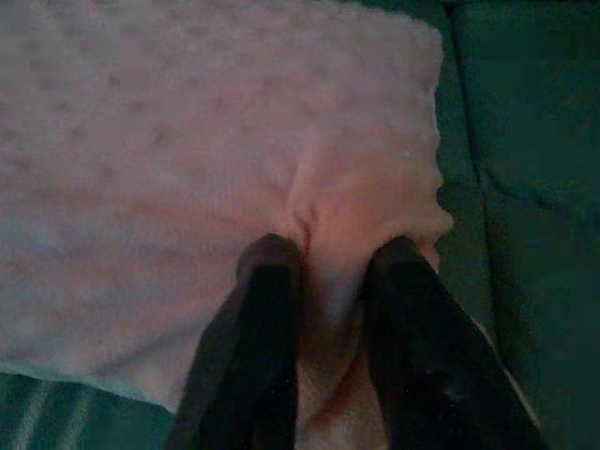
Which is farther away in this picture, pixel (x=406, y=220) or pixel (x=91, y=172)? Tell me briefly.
The more distant is pixel (x=91, y=172).
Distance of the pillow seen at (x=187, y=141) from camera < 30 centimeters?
yes
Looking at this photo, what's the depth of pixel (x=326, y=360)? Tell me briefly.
Close to 8 centimeters.
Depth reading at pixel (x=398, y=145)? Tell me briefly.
Approximately 12 centimeters.
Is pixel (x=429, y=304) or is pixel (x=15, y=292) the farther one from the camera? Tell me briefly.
The farther one is pixel (x=15, y=292).
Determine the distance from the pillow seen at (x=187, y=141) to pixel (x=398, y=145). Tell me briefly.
Somewhere around 7 centimeters.
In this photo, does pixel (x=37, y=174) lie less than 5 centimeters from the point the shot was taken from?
no
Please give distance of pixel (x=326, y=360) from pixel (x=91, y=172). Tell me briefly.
They're about 9 centimeters apart.
